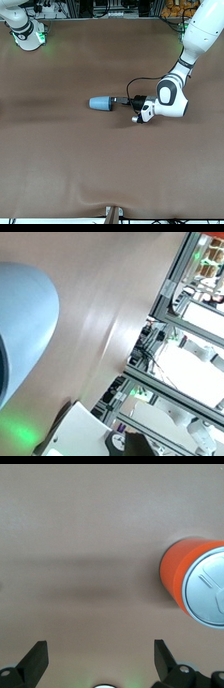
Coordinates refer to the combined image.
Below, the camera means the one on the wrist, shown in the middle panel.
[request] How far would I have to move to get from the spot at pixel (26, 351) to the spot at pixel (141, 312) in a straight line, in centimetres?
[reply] 101.2
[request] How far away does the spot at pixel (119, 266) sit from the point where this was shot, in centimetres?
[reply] 65.5
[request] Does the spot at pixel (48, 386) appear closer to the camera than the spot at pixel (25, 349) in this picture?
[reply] Nope.
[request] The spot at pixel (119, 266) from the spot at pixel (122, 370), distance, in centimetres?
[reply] 82.4
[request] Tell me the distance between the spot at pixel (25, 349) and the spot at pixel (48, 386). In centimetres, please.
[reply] 40.3
